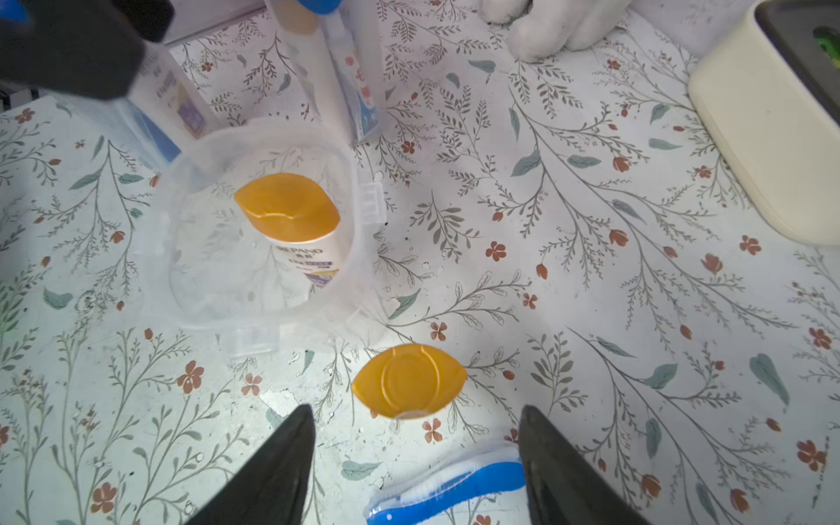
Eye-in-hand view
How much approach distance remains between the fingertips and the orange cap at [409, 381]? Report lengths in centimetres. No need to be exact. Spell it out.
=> one centimetre
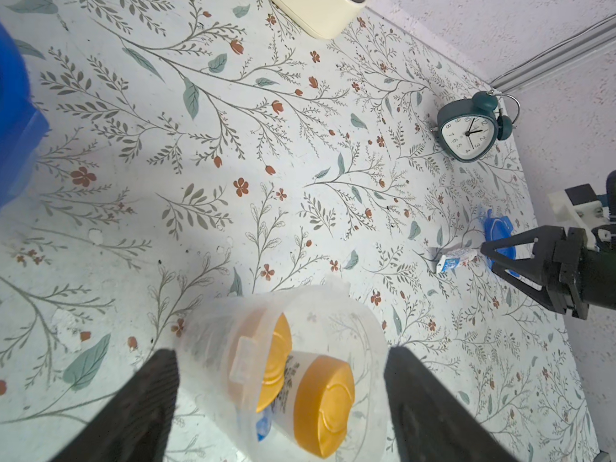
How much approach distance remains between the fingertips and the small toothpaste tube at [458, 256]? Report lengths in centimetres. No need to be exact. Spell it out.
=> twenty-nine centimetres
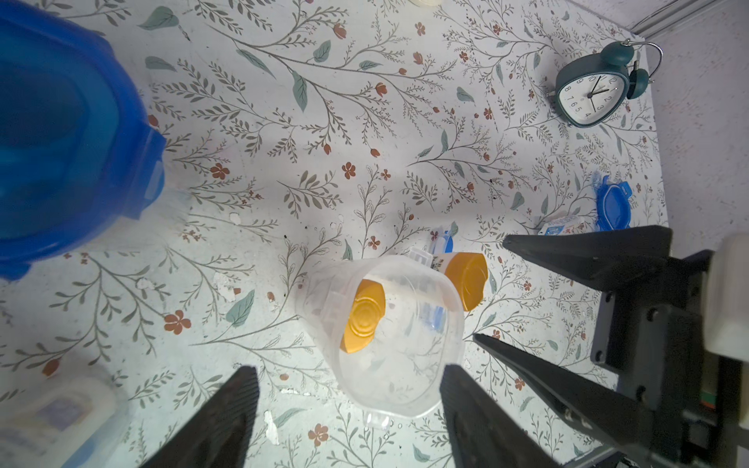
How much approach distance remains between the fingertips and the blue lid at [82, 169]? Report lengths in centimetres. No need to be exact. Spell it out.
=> three centimetres
